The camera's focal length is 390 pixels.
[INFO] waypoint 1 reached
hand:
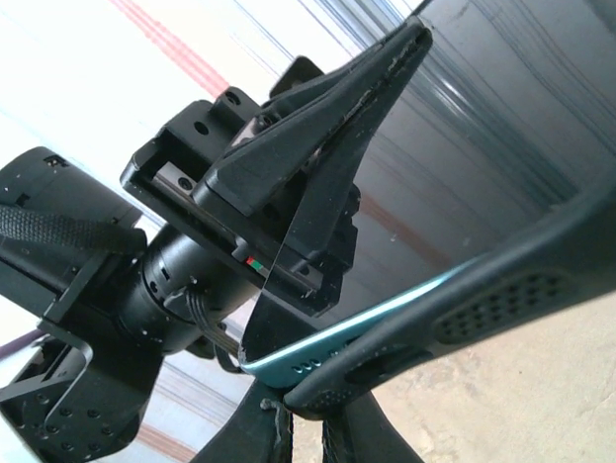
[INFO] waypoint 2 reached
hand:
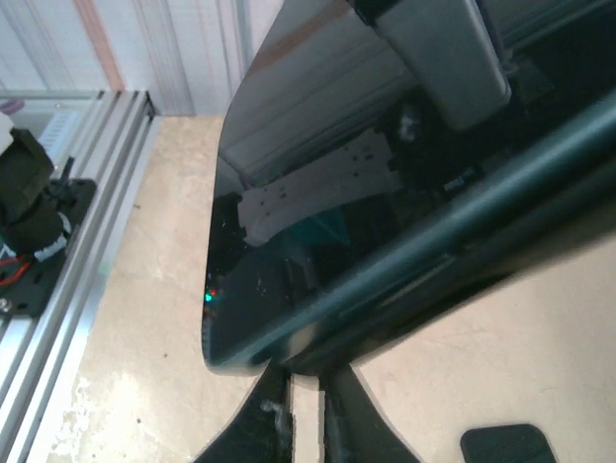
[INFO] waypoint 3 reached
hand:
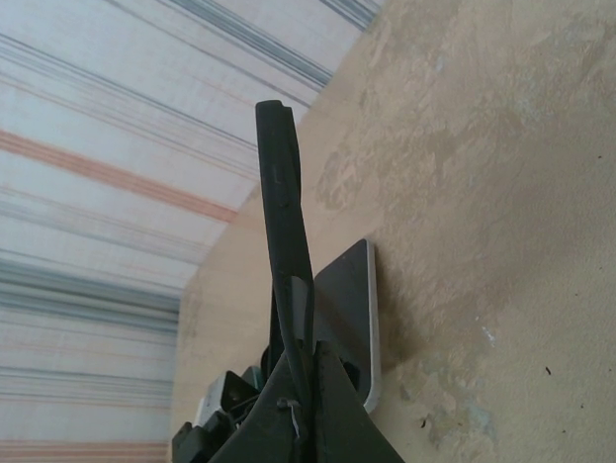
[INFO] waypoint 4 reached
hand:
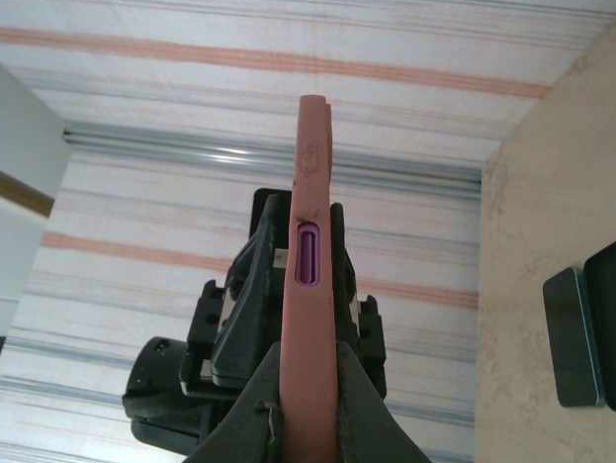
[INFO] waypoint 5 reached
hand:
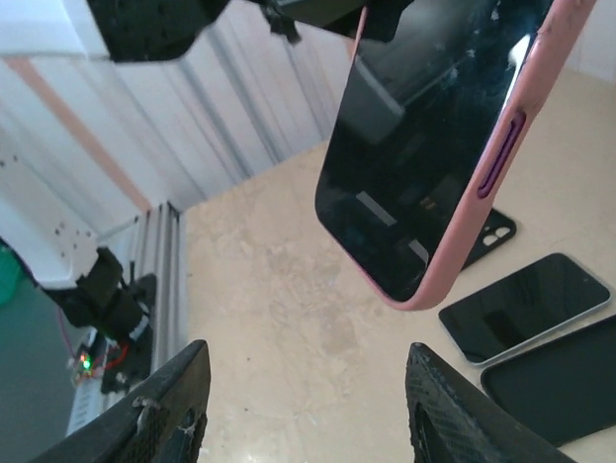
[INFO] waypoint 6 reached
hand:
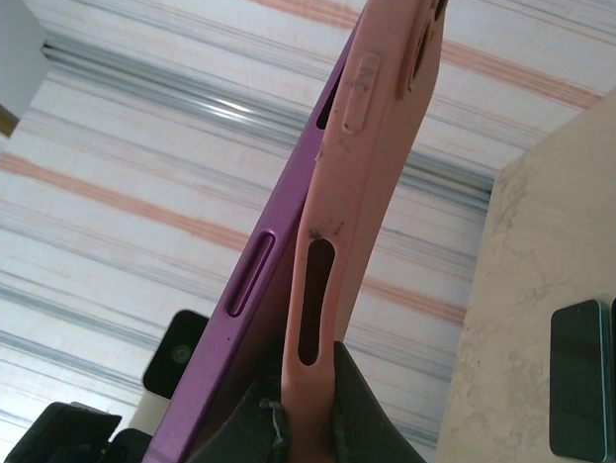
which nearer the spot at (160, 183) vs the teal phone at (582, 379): The teal phone at (582, 379).
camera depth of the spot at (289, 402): 7 centimetres.
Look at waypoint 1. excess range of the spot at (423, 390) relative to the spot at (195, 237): 29 centimetres.
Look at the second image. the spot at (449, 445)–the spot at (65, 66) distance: 75 centimetres.
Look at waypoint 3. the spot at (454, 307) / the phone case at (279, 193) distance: 18 centimetres.
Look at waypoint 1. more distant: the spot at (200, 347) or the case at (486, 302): The spot at (200, 347).
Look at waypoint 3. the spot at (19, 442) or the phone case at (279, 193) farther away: The spot at (19, 442).
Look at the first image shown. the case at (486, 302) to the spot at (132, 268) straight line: 18 centimetres.
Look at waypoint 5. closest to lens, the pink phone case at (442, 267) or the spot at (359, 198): The pink phone case at (442, 267).
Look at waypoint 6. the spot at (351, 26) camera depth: 52 centimetres.
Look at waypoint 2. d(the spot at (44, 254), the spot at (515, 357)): 52 centimetres.
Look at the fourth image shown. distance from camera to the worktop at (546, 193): 54 centimetres.
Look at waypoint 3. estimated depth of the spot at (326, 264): 37 centimetres.
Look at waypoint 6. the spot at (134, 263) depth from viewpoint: 72 centimetres.
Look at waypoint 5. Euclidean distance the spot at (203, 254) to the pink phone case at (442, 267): 59 centimetres.
